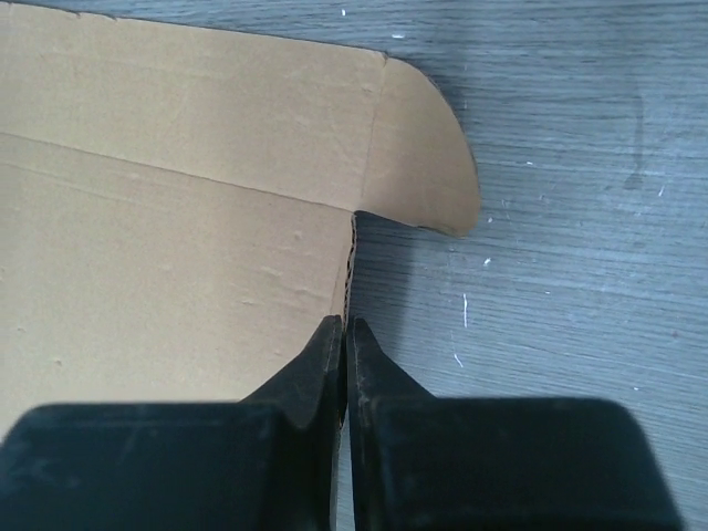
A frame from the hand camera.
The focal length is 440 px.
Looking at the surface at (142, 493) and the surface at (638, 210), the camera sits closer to the surface at (142, 493).
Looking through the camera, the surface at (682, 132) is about 14.0 centimetres away.
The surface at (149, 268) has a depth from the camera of 21.8 centimetres.
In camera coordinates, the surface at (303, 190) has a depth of 18.3 centimetres.
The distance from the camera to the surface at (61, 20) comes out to 19.6 centimetres.
